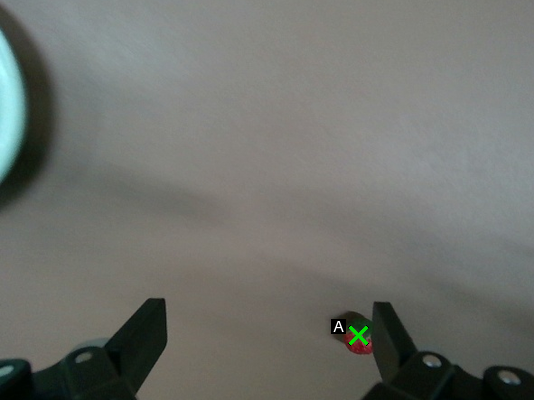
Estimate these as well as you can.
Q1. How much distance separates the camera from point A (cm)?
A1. Around 31.9 centimetres

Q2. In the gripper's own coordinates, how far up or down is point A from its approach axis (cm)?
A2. Down by 8.5 centimetres

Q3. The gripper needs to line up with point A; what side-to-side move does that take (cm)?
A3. Right by 7.1 centimetres

